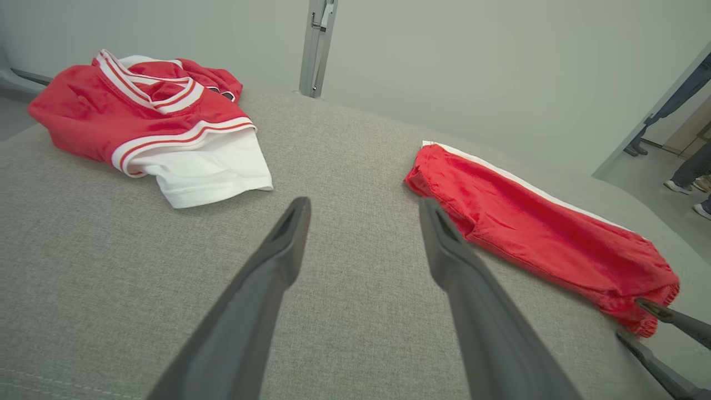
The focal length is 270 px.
camera-to-spot at pixel column 596, row 278 distance - 25.5 cm
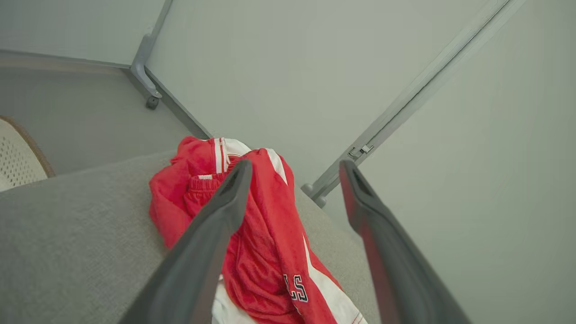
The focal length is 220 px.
camera-to-spot at pixel column 421, row 186 distance - 63.2 cm
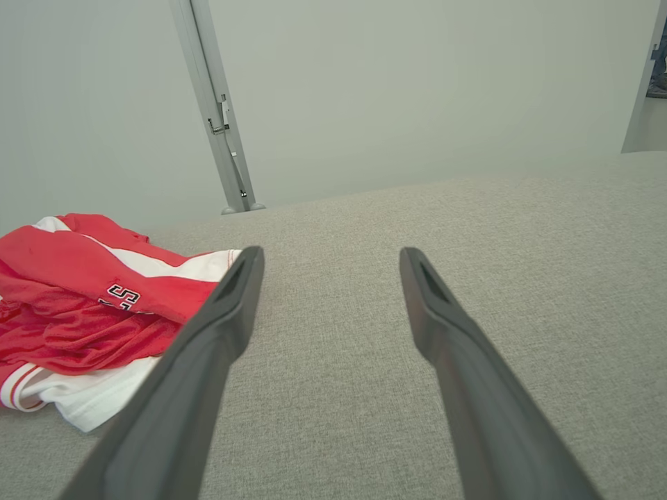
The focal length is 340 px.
camera-to-spot at pixel column 153, row 145 distance - 68.3 cm
